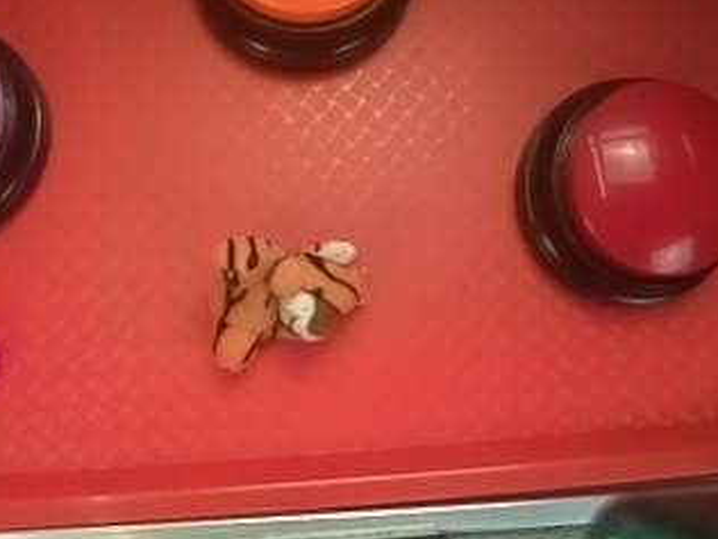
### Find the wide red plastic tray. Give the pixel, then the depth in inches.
291,442, 11.0 inches

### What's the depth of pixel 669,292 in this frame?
about 11.1 inches

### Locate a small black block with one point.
I can't spot any small black block.

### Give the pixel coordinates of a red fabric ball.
I can't see the red fabric ball here.

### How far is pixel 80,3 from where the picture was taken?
about 11.5 inches

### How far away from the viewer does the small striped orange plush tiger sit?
about 10.0 inches

